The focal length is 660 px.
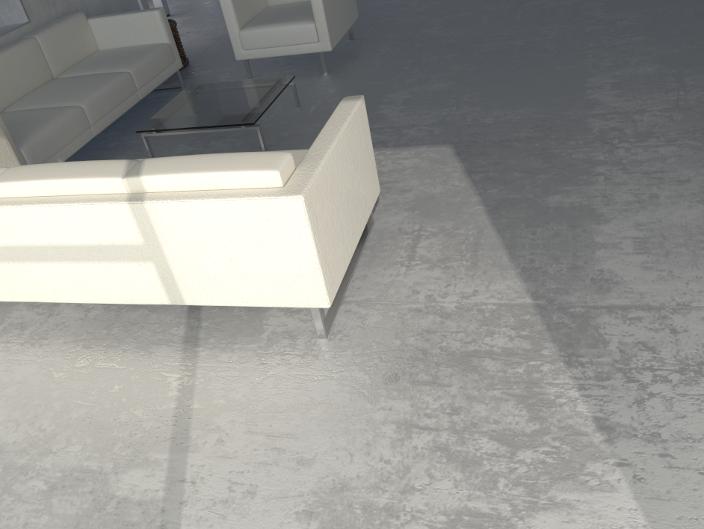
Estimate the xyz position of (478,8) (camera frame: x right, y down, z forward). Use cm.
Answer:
(104, -209, 544)

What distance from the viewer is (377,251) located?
2.77 meters

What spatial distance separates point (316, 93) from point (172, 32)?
5.51 feet

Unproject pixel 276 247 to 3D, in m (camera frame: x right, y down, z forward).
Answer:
(-0.24, -0.06, 2.15)

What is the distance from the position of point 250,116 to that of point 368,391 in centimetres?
219

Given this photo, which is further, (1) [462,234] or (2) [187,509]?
(1) [462,234]

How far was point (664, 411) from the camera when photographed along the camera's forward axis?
1.84 metres

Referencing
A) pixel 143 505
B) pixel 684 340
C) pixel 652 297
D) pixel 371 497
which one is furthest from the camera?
pixel 652 297

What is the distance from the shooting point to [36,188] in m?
2.35

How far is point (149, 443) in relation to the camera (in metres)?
2.10

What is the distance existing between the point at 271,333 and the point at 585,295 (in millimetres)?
1128

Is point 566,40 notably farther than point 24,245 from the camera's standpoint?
Yes

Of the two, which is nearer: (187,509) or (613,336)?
(187,509)

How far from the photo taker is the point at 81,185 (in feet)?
7.51

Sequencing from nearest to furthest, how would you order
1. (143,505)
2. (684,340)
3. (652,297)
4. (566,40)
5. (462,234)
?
(143,505) → (684,340) → (652,297) → (462,234) → (566,40)

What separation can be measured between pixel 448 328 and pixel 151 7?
7108 mm

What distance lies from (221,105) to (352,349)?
90.1 inches

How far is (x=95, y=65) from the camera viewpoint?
4.60 m

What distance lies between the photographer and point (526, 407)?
1941 mm

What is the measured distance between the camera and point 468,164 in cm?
325

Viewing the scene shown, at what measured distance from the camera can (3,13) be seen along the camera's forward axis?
469 cm

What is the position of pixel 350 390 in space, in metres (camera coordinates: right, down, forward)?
(-0.01, 0.40, 2.13)

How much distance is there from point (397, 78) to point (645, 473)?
328cm
